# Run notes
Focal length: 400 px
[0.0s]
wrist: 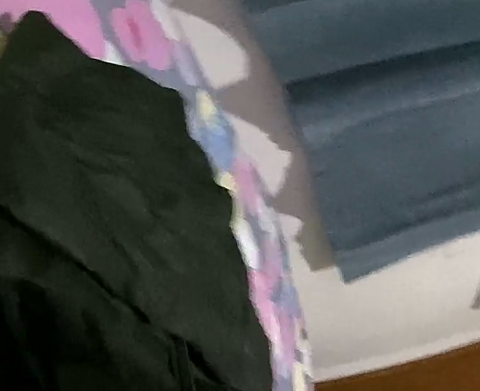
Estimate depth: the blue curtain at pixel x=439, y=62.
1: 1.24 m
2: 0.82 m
2
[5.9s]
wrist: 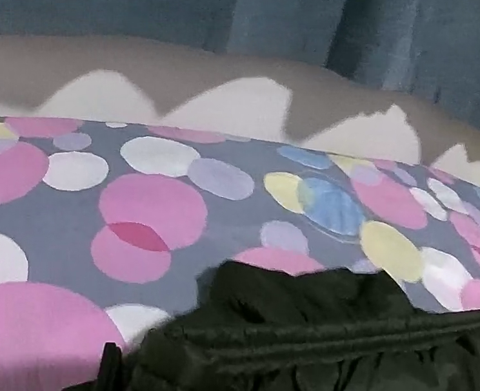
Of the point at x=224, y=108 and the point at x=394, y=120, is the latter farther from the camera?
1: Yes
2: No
1
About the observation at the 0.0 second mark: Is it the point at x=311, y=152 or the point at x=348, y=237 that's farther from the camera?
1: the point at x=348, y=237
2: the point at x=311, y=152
1
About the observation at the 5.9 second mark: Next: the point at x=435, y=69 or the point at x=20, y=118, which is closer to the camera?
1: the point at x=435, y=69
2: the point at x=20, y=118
2
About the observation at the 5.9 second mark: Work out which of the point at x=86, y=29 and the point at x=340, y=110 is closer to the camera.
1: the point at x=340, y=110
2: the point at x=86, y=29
2
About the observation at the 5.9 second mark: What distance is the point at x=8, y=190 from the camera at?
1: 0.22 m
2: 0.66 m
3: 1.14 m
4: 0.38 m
4
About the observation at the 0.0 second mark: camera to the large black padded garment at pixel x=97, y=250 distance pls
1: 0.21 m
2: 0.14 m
1
